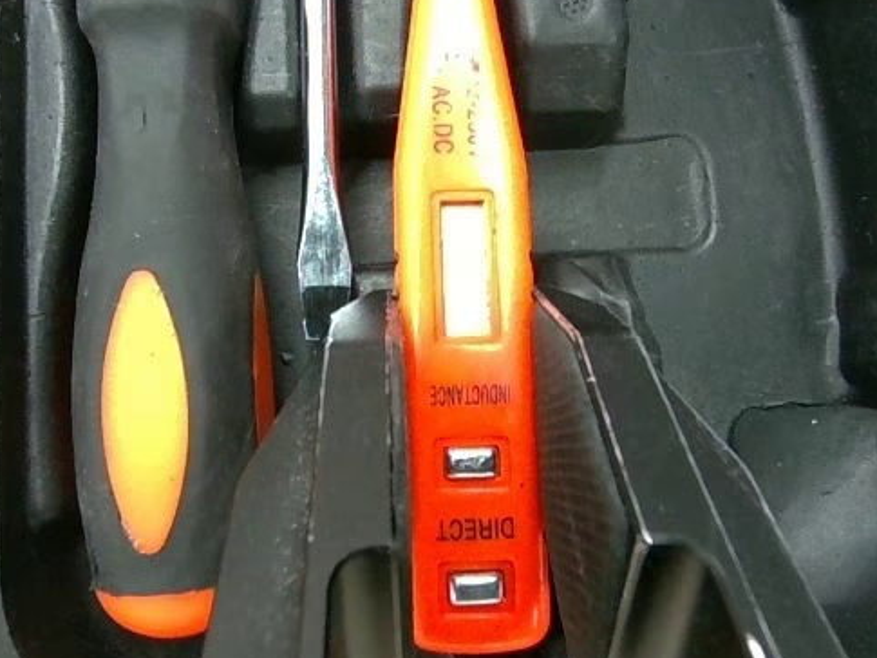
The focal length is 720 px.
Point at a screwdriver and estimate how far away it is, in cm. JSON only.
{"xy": [170, 360], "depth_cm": 9.1}
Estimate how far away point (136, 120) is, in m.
0.096
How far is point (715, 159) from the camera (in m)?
0.119
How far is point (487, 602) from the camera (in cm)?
8.8
